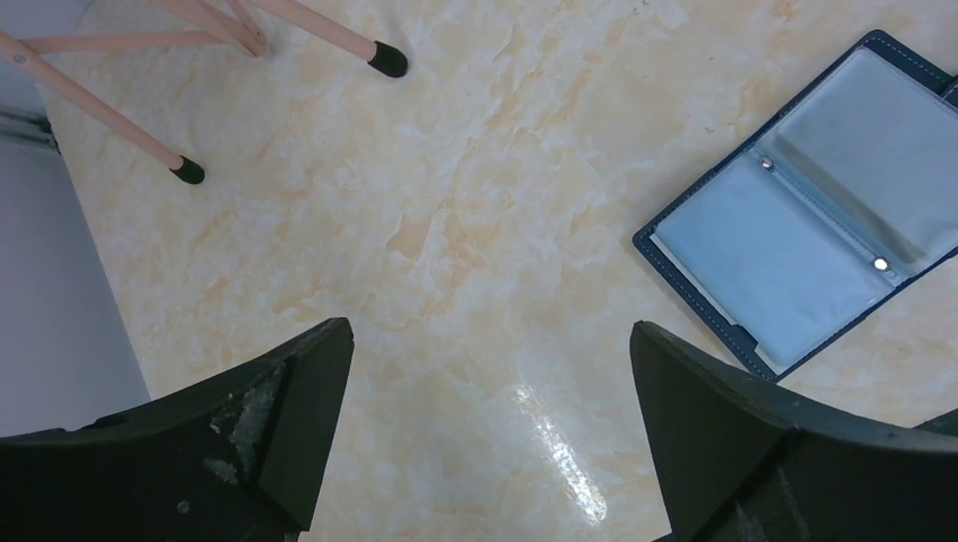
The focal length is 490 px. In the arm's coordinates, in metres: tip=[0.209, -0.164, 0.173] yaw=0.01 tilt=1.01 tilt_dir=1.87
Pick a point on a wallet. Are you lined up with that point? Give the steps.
Wallet: at (812, 225)
Spot straight below the gripper: (596, 323)
Offset right in the picture ≈ 0.111 m
Offset up in the picture ≈ 0.050 m
Picture right, in the arm's axes = (cos(yaw), sin(yaw)) = (cos(0.01), sin(0.01)) = (1.000, 0.010)
Picture up, in the arm's axes = (-sin(yaw), cos(yaw)) = (-0.010, 1.000)
Move = offset right · picture right + offset up · picture up = 0.111 · (1.000, 0.010) + 0.050 · (-0.010, 1.000) = (0.111, 0.051) m
New position = tip + move = (0.209, -0.164) + (0.111, 0.051) = (0.320, -0.113) m
Distance to move = √(0.111² + 0.051²) = 0.122 m
Lined up (within 0.02 m)? 0.122 ≥ 0.02, so no
